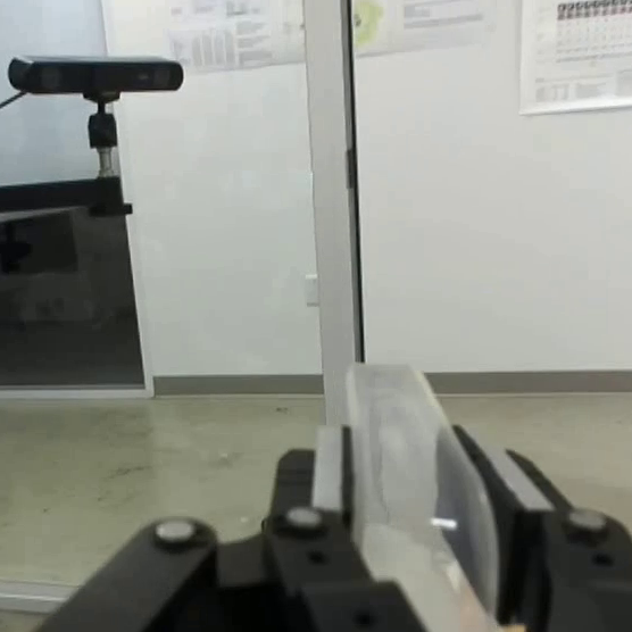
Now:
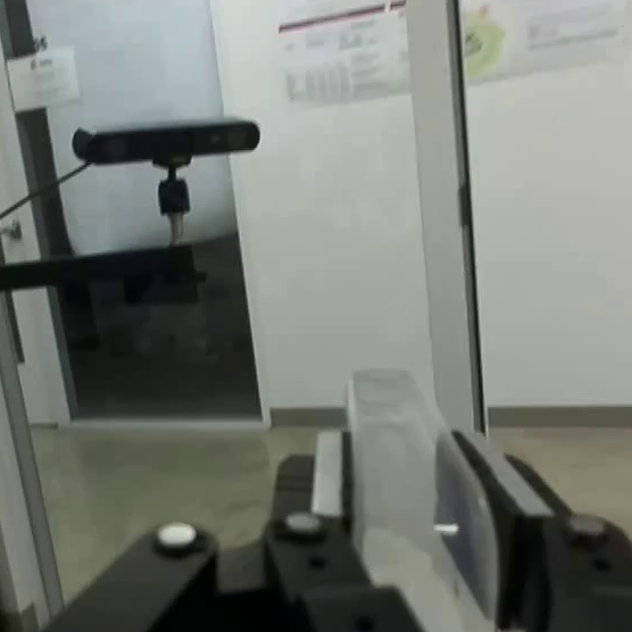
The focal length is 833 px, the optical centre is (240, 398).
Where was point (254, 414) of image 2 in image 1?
[137, 382]
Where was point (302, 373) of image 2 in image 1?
[187, 341]
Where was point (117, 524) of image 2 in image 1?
[3, 493]
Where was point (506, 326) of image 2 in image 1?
[381, 295]
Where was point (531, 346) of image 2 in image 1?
[403, 313]
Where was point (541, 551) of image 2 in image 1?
on the gripper
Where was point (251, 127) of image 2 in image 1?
[175, 67]
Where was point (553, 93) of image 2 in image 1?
[425, 73]
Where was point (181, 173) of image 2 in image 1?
[110, 108]
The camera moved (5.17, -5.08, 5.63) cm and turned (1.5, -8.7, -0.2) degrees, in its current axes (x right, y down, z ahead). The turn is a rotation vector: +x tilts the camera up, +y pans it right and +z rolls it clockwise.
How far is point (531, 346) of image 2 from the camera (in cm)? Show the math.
Same point in image 1: (403, 313)
Lens distortion: small
Without the rotation = (403, 313) rotated by (-1.5, 8.7, 0.2) degrees = (539, 333)
Disparity in y = 333 - 346 = -13 px
Pixels from centre = 333 - 398 = -65 px
Depth = (focal length * move down - pixels from centre * move ahead) / disparity = (833 * (-5.08) - (-65) * 5.63) / (-13) = (-4231.64 - (-365.95)) / (-13) = -3865.69 / (-13) = 297.4 cm
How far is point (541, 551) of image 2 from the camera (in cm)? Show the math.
Same point in image 1: it moves with the camera, so can't triangulate
Depth: about 13.1 cm
